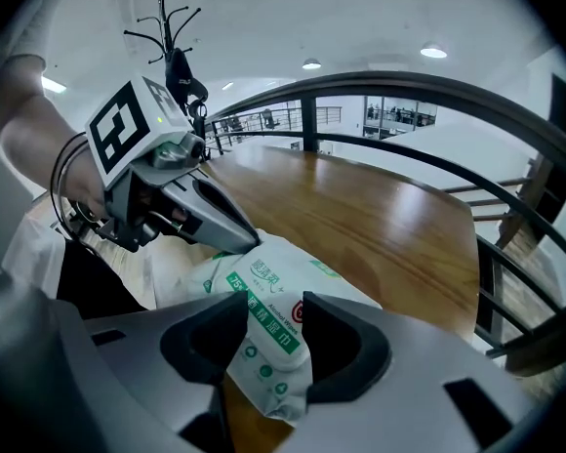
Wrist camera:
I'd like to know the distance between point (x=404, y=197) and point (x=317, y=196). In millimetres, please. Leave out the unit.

195

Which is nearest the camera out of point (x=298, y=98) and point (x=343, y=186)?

point (x=343, y=186)

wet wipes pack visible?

yes

